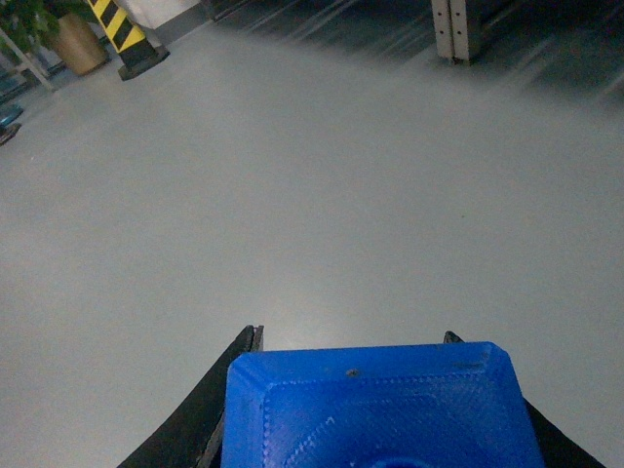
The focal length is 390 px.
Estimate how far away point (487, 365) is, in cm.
6.6
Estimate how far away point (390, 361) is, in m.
0.065
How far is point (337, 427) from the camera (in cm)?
5.9
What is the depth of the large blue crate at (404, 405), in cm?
6.2
